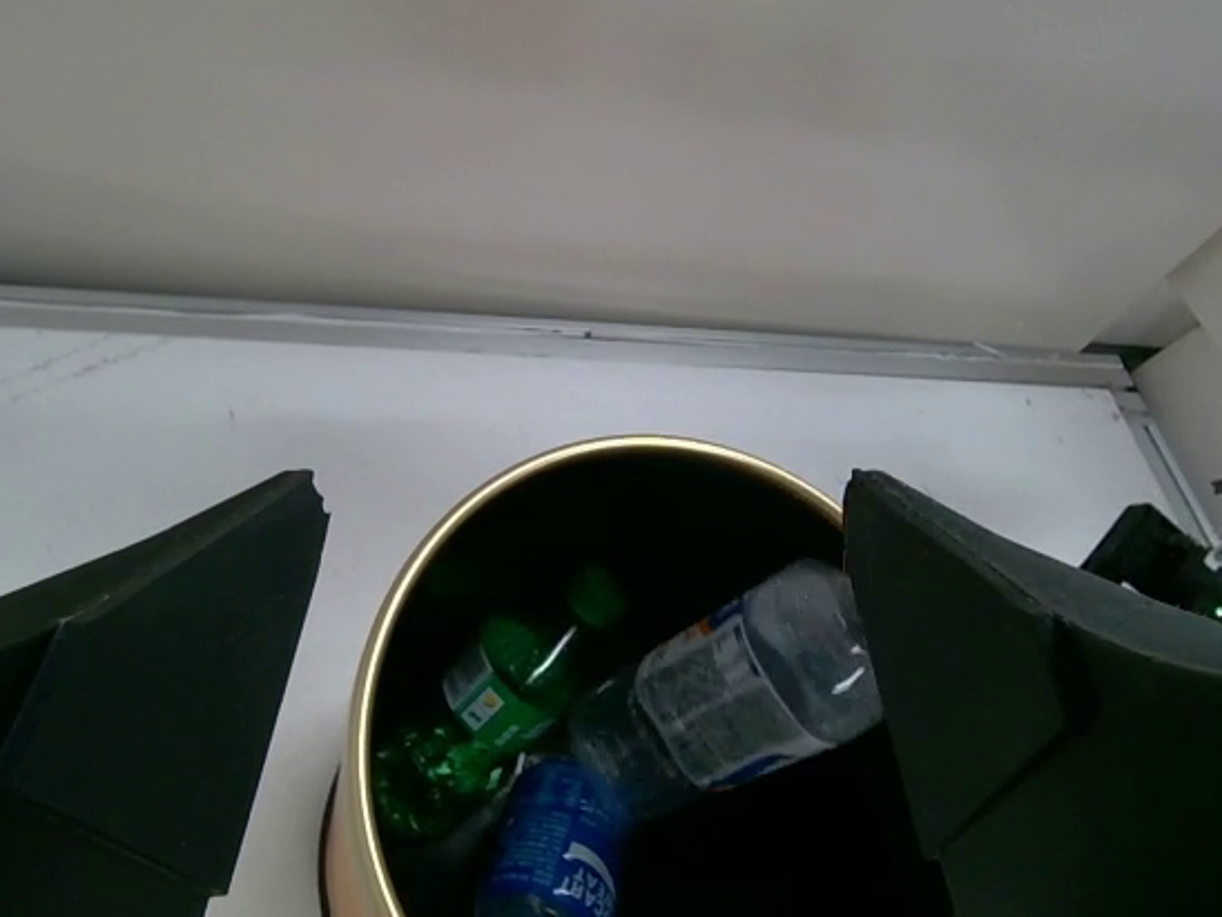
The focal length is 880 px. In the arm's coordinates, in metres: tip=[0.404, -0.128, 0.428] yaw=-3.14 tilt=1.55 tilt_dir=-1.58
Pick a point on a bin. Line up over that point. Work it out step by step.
Bin: at (371, 715)
Where the gripper would land: (385, 880)
Gap right in the picture ≈ -0.026 m
Gap up in the picture ≈ 0.005 m
Picture right, in the arm's axes = (cos(yaw), sin(yaw)) = (cos(-3.14), sin(-3.14)) = (-1.000, -0.002)
Picture up, in the arm's axes = (-sin(yaw), cos(yaw)) = (0.002, -1.000)
Move = gap right × picture right + gap up × picture up = -0.026 × (-1.000, -0.002) + 0.005 × (0.002, -1.000) = (0.026, -0.005) m
New position = tip + move = (0.404, -0.128) + (0.026, -0.005) = (0.430, -0.133) m
Length of the move = √(0.026² + (-0.005)²) = 0.026 m
Already lined up (within 0.02 m)? 0.026 ≥ 0.02, so no
